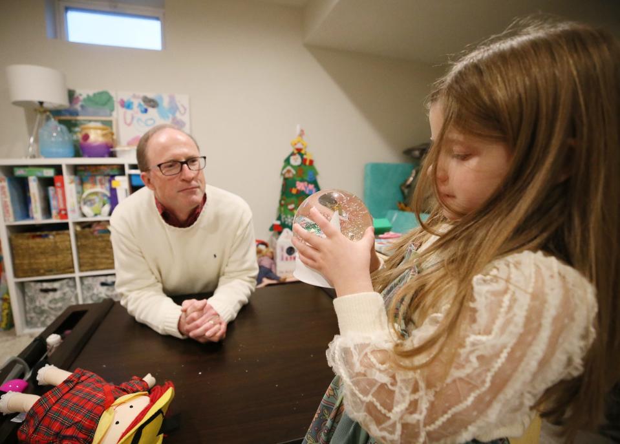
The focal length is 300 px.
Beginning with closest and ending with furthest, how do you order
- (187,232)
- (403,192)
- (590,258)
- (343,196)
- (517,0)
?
(590,258) → (343,196) → (187,232) → (517,0) → (403,192)

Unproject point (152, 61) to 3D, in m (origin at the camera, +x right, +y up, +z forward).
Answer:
(-1.36, 1.39, 2.59)

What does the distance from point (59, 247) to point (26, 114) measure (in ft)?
3.72

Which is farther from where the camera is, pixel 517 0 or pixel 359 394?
pixel 517 0

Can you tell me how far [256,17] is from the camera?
277cm

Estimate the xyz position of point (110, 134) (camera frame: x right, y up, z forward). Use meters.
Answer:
(-1.62, 0.71, 2.44)

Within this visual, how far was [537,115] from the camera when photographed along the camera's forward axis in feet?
1.33

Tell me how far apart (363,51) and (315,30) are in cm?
66

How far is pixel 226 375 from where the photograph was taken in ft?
2.65

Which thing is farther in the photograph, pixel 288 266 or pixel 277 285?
pixel 288 266

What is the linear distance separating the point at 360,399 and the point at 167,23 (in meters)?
3.17

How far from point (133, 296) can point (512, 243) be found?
4.06ft

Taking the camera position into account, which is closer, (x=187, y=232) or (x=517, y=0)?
(x=187, y=232)

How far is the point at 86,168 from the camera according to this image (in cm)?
231

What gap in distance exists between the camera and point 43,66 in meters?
2.36

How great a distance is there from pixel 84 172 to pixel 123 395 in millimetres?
2245

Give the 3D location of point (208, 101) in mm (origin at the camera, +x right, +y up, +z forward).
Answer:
(-941, 1114, 2781)

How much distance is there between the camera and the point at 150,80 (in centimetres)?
261

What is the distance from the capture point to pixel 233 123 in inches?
113

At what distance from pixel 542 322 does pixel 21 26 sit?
3569mm

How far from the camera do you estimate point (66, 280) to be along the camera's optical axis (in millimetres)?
2293

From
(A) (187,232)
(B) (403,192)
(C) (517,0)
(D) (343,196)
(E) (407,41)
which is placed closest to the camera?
(D) (343,196)

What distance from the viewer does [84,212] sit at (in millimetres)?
2279
